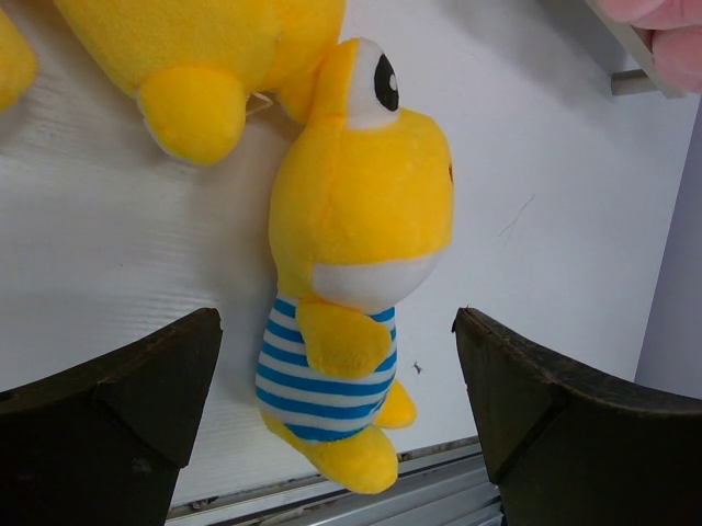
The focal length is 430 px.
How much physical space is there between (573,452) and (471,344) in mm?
62

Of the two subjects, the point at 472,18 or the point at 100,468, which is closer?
the point at 100,468

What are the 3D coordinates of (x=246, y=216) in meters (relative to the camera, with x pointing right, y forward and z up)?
(-0.058, 0.230, 0.028)

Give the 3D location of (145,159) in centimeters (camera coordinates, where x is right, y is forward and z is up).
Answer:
(-9.5, 19.5, 5.0)

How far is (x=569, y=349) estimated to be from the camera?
19.96 inches

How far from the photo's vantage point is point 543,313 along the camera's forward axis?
0.453 m

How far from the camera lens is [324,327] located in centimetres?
18.7

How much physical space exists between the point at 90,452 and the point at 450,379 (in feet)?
1.068

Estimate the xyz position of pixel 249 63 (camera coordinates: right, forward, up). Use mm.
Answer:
(-38, 155, 75)

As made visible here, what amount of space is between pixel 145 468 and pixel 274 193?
5.15 inches

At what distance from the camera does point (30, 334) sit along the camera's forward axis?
7.04 inches

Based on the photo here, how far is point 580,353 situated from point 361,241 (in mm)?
467

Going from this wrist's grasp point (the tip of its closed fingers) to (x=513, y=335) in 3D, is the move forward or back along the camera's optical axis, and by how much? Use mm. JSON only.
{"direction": "back", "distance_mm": 37}

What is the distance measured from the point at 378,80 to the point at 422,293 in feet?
0.612

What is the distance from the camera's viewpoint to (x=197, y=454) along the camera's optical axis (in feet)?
0.773

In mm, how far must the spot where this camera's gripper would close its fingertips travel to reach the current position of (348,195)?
49

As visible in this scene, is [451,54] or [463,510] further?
[463,510]

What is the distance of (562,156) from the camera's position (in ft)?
1.391

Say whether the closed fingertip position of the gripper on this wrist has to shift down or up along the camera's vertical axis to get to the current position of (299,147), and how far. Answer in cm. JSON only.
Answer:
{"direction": "up", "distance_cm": 6.9}

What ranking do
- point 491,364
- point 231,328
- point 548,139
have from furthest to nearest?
point 548,139
point 231,328
point 491,364

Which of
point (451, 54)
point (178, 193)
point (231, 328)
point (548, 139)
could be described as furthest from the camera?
point (548, 139)

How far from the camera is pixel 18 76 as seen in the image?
117mm

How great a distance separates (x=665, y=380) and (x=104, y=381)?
831mm

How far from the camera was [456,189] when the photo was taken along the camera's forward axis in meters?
0.333

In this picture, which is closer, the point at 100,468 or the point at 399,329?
the point at 100,468

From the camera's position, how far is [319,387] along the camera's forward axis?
199 millimetres

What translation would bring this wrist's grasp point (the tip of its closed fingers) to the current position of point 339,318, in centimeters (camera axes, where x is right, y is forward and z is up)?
(0.0, 3.7, -0.5)
